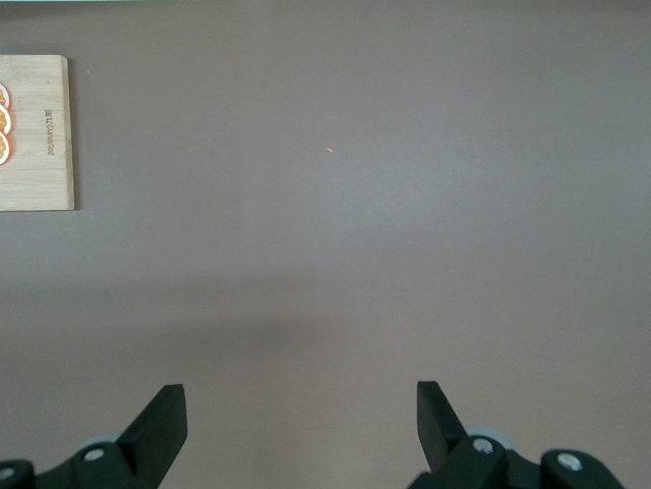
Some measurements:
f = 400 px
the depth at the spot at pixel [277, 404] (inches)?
25.6 in
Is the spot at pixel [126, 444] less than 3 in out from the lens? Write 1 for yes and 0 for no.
0
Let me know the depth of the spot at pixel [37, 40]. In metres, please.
0.613 m
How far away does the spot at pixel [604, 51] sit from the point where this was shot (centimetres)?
61.8 cm
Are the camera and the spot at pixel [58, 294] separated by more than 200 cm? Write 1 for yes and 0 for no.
0
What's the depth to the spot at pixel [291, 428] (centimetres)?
65.2 cm
